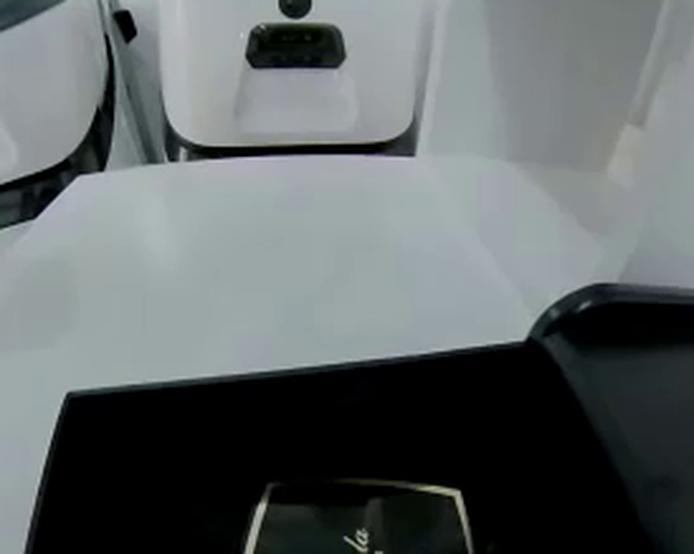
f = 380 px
Q: What is the distance between the camera and pixel 100,74?
A: Its depth is about 78.6cm.
Q: Check if the compact at 355,550 is closer to camera than pixel 639,226.
A: yes
Q: how far away is pixel 330,158 from the camera in this shot
A: Around 39.5cm.
Q: Depth estimate for pixel 411,519, please.
A: Close to 9.2cm.
Q: Say the depth of pixel 457,524.
A: Depth: 9.1cm.
